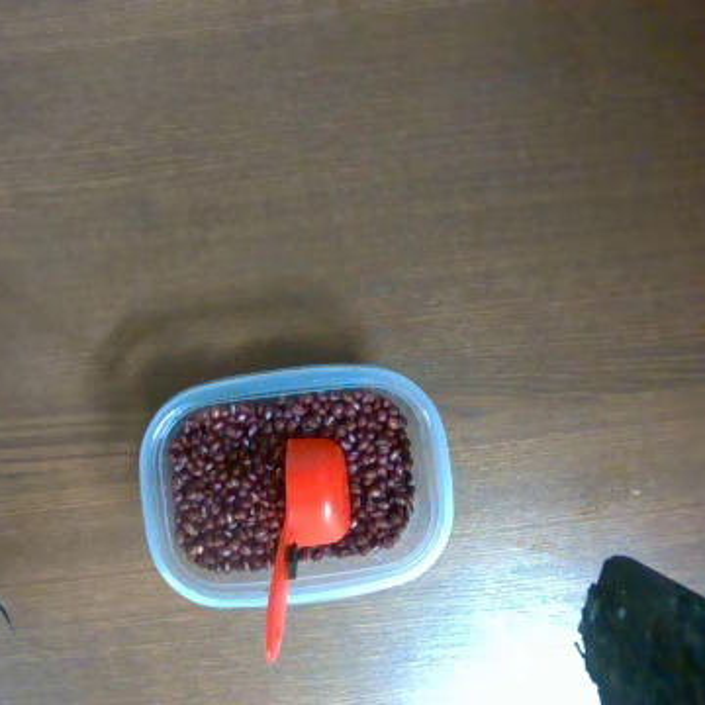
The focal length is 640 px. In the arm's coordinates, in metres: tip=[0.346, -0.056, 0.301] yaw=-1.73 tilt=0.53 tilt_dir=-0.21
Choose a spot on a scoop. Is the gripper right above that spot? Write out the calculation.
Scoop: at (318, 476)
Where the gripper would land: (279, 462)
Error right in the image ≈ 0.019 m
Error up in the image ≈ -0.006 m
Image right, in the arm's axes = (cos(yaw), sin(yaw)) = (cos(-1.73), sin(-1.73)) = (-0.159, -0.987)
Image up, in the arm's axes = (-sin(yaw), cos(yaw)) = (0.987, -0.159)
Move = error right * image right + error up * image up = 0.019 * (-0.159, -0.987) + (-0.006) * (0.987, -0.159) = (-0.009, -0.018) m
Target = tip + move = (0.346, -0.056) + (-0.009, -0.018) = (0.337, -0.074) m
Length of the move = sqrt((-0.009)^2 + (-0.018)^2) = 0.02012 m
Lined up (within 0.02 m)? 0.02012 >= 0.02, so no
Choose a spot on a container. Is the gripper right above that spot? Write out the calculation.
Container: at (333, 578)
Where the gripper would land: (279, 462)
Error right in the image ≈ 0.029 m
Error up in the image ≈ -0.059 m
Image right, in the arm's axes = (cos(yaw), sin(yaw)) = (cos(-1.73), sin(-1.73)) = (-0.159, -0.987)
Image up, in the arm's axes = (-sin(yaw), cos(yaw)) = (0.987, -0.159)
Move = error right * image right + error up * image up = 0.029 * (-0.159, -0.987) + (-0.059) * (0.987, -0.159) = (-0.063, -0.019) m
Target = tip + move = (0.346, -0.056) + (-0.063, -0.019) = (0.283, -0.075) m
Length of the move = sqrt((-0.063)^2 + (-0.019)^2) = 0.066 m
Lined up (within 0.02 m)? 0.066 >= 0.02, so no
